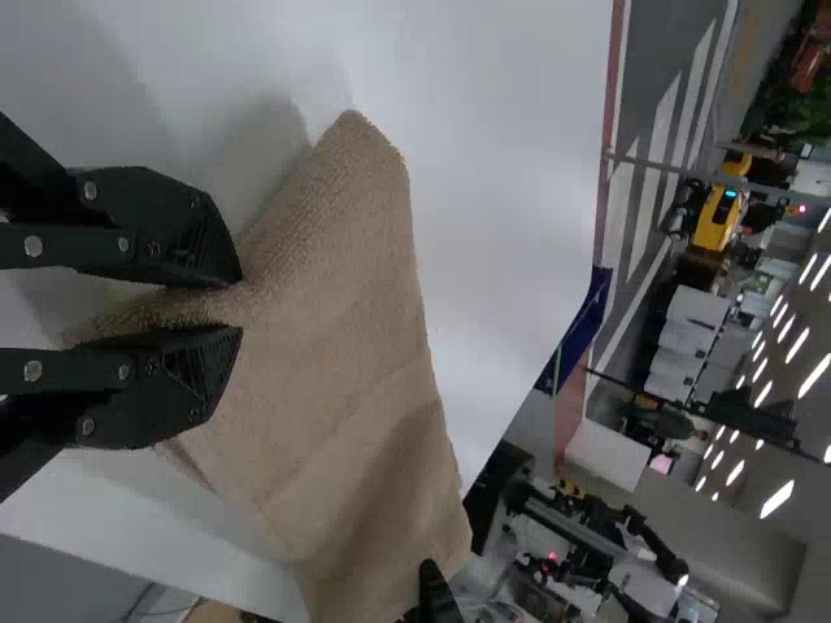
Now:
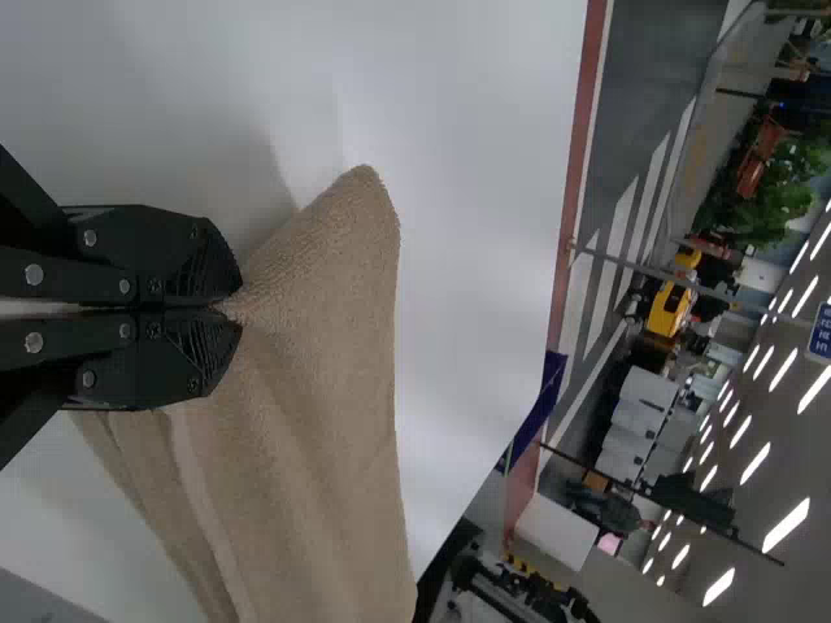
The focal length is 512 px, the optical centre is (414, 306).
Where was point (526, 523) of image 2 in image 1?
[576, 448]
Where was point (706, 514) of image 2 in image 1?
[764, 428]
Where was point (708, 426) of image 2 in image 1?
[761, 342]
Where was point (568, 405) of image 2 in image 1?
[613, 330]
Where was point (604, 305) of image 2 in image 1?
[647, 221]
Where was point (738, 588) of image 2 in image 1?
[798, 499]
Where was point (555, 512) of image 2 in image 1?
[605, 436]
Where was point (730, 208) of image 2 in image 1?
[783, 105]
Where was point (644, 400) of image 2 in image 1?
[693, 319]
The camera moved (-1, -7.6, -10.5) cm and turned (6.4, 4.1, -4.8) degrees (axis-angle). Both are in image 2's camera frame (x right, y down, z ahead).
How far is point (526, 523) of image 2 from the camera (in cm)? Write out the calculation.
Match in image 1: (576, 448)
Lens distortion: small
Without the rotation = (576, 448) rotated by (-6.4, -4.1, 4.8) degrees = (527, 520)
Shift in y = 520 - 523 = -3 px, too small to triangulate
Depth by eye ≈ 628.3 cm
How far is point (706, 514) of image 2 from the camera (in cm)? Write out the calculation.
Match in image 1: (764, 428)
Lens distortion: small
Without the rotation = (764, 428) rotated by (-6.4, -4.1, 4.8) degrees = (710, 511)
Shift in x = 710 - 706 = 4 px, too small to triangulate
Depth by eye ≈ 478.0 cm
